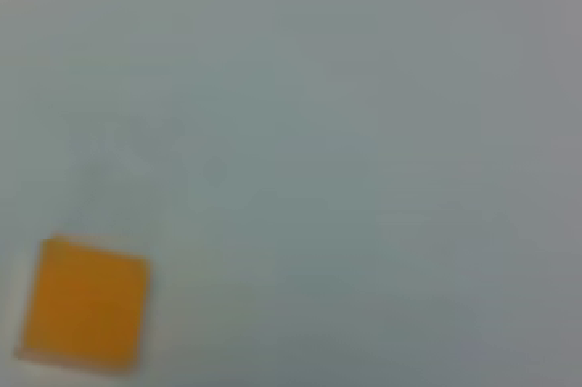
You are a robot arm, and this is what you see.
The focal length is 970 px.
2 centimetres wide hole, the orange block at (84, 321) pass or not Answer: no
